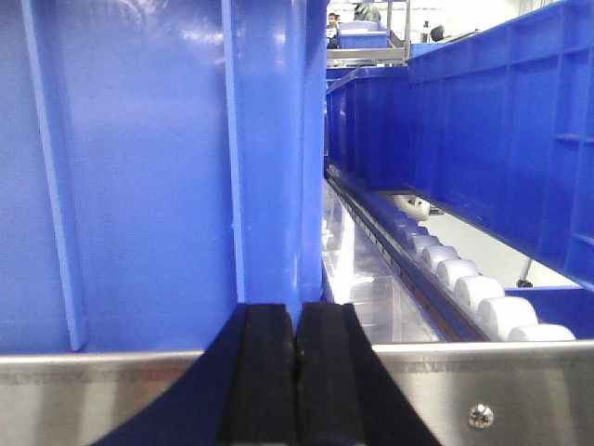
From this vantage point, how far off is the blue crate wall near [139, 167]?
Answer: 18.3 centimetres
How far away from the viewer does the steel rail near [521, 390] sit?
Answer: 20.4 centimetres
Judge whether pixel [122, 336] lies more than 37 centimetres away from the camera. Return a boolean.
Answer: false
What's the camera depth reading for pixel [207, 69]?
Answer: 17.6 centimetres
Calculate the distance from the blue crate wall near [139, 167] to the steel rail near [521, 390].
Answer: 18.9 centimetres
